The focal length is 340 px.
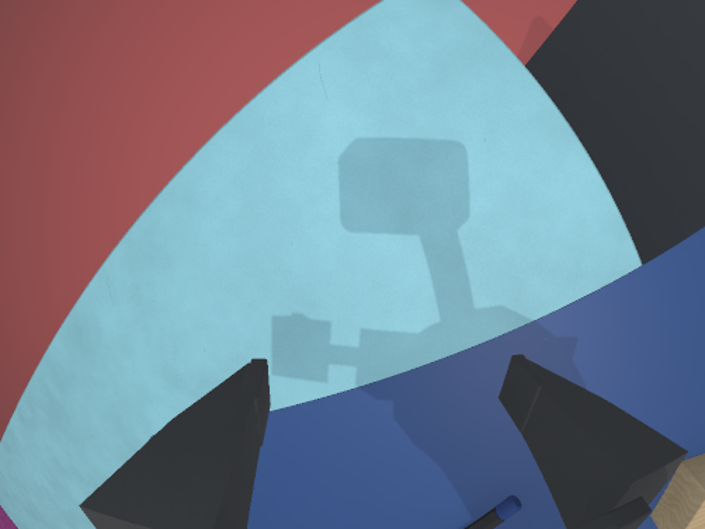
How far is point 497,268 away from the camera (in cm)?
12.8

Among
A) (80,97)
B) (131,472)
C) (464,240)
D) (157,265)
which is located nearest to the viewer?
(131,472)

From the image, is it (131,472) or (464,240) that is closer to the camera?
(131,472)

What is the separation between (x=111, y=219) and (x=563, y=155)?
1.24 meters

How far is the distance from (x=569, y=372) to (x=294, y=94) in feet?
0.56

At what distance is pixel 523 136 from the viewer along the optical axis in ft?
0.39

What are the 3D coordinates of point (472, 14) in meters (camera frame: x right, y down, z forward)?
(0.054, -0.106, 0.113)

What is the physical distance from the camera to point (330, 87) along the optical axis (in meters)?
0.13

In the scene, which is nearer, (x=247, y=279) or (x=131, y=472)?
(x=131, y=472)

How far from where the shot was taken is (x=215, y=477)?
0.05 m

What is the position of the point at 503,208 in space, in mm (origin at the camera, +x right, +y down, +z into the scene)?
(59, -22, 125)

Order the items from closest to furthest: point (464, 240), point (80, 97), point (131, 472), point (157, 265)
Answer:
1. point (131, 472)
2. point (464, 240)
3. point (157, 265)
4. point (80, 97)

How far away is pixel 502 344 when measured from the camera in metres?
0.13

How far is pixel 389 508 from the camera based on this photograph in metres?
0.15

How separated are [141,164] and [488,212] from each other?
1.11 meters

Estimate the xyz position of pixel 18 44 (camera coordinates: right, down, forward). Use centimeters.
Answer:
(-176.8, -126.3, 93.3)

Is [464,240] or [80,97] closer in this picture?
[464,240]

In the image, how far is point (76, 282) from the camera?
40.58 inches

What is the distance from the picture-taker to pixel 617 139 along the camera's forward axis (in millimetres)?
440

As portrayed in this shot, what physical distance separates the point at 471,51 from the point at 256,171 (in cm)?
10.4

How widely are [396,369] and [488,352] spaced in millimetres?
40

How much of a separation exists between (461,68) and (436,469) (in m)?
0.18

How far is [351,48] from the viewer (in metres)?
0.12
